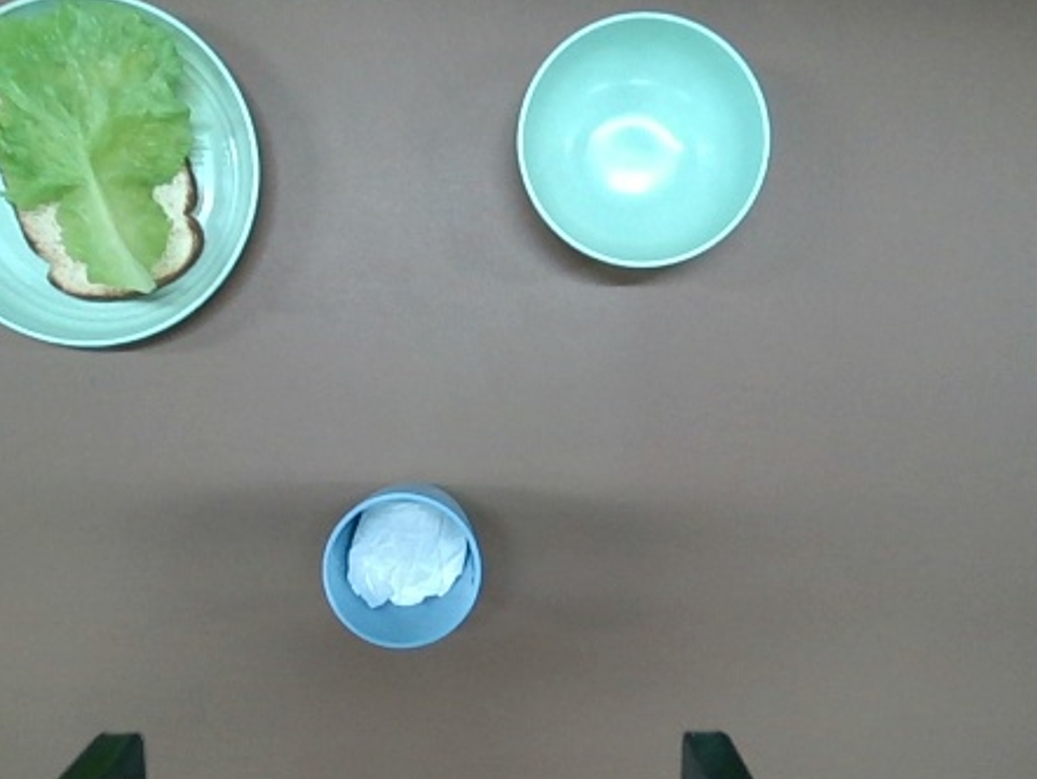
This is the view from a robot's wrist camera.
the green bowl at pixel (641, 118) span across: 13 centimeters.
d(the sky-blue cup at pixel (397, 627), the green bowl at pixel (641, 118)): 32 centimeters.
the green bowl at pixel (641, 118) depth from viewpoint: 53 centimeters.
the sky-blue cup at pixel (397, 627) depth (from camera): 48 centimeters.
